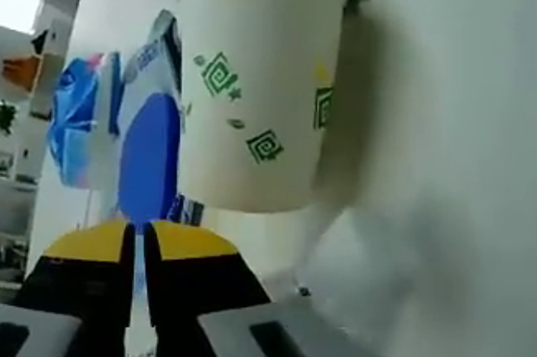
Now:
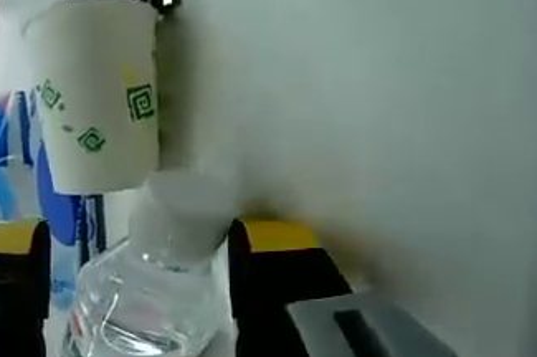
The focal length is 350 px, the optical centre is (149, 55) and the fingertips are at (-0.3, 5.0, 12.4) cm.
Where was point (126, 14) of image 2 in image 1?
out of view
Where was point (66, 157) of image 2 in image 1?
[218, 159]
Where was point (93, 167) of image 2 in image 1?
[248, 177]
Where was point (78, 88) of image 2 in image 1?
[253, 72]
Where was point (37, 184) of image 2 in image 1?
[120, 157]
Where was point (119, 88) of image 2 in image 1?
[308, 85]
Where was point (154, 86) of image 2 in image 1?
[334, 90]
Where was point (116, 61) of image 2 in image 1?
[309, 51]
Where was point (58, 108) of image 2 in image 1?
[229, 94]
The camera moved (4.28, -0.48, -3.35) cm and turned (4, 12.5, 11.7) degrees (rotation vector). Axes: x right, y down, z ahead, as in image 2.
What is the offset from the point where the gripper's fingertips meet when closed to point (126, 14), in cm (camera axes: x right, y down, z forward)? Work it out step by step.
Match in image 1: out of view, so can't triangulate
Depth by eye: about 15.6 cm
Right of the camera = (x - centre x) * depth / focal length = (126 - 149) * 15.6 / 350 = -1.0 cm
Down from the camera = (y - centre y) * depth / focal length = (14 - 55) * 15.6 / 350 = -1.8 cm
Offset = (right, down, depth) - fingertips = (-1.0, -1.8, 15.6) - (-0.3, 5.0, 12.4) = (-0.7, -6.8, 3.2) cm
Between the fingers? no
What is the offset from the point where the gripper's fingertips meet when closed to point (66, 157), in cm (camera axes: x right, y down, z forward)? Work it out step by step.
Match in image 1: (218, 159)
Lens distortion: small
With the camera's turn undone = (218, 159) rotated by (-4, -12.5, -11.7) degrees = (164, 175)
Shift in x = 164 - 66 = 98 px
Pixels from centre = 164 - 149 = 15 px
Depth = (focal length * move right - pixels from centre * move ahead) / shift = (350 * 4.28 - 15 * (-3.35)) / 98 = (1498 - (-50.25)) / 98 = 1548.25 / 98 = 15.8 cm
Right of the camera: about -3.9 cm
Down from the camera: about 4.9 cm
Offset = (right, down, depth) - fingertips = (-3.9, 4.9, 15.8) - (-0.3, 5.0, 12.4) = (-3.6, -0.1, 3.4) cm
Between the fingers? no
